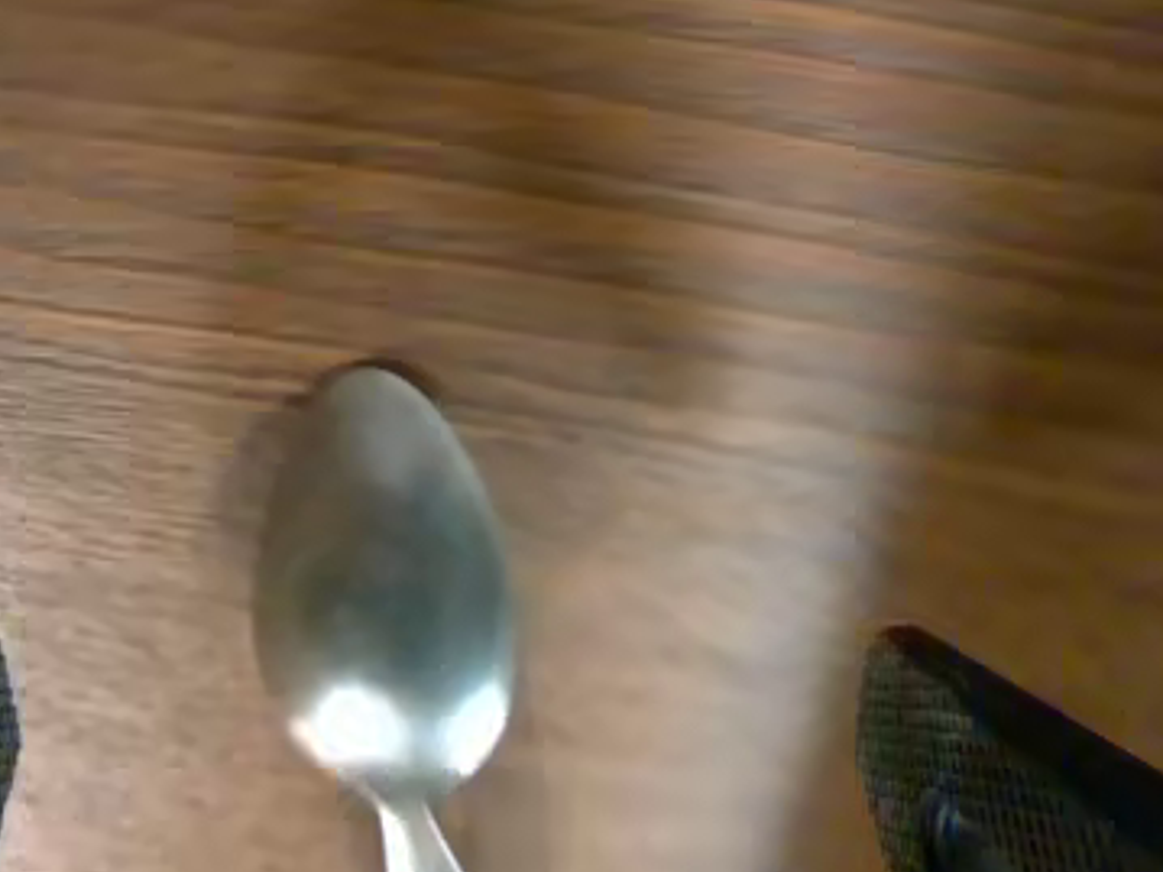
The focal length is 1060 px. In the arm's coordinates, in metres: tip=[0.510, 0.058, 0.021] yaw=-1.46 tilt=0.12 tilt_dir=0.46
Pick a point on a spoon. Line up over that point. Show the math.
Spoon: at (380, 585)
Where the gripper would land: (442, 591)
Error right in the picture ≈ -0.007 m
Error up in the picture ≈ 0.002 m
Picture right, in the arm's axes = (cos(yaw), sin(yaw)) = (cos(-1.46), sin(-1.46)) = (0.111, -0.994)
Picture up, in the arm's axes = (-sin(yaw), cos(yaw)) = (0.994, 0.111)
Move = error right * picture right + error up * picture up = -0.007 * (0.111, -0.994) + 0.002 * (0.994, 0.111) = (0.001, 0.007) m
Target = tip + move = (0.510, 0.058) + (0.001, 0.007) = (0.511, 0.065) m
Distance to move = sqrt(0.001^2 + 0.007^2) = 0.007 m
Already lined up (within 0.02 m)? 0.007 < 0.02, so yes
